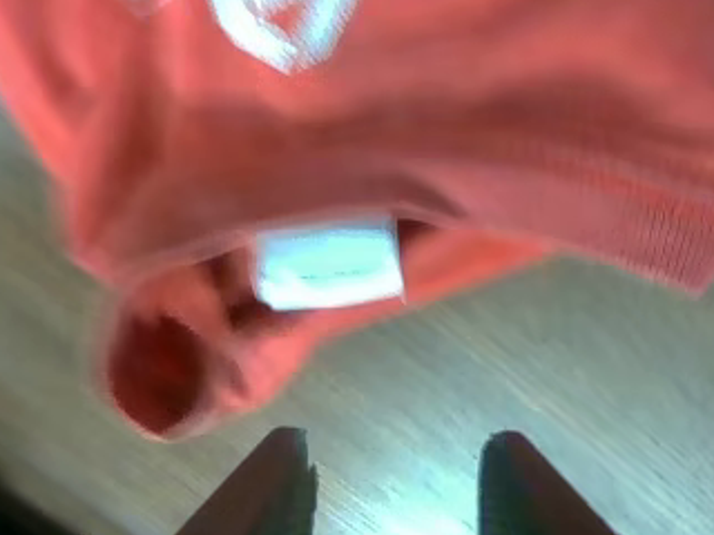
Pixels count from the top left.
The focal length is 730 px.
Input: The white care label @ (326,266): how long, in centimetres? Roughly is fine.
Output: 3 centimetres
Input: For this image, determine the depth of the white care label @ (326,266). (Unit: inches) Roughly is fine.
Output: 7 inches
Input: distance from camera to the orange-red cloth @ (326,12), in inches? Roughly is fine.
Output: 6 inches
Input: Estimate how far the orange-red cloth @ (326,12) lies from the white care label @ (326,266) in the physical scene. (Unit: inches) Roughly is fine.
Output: 2 inches
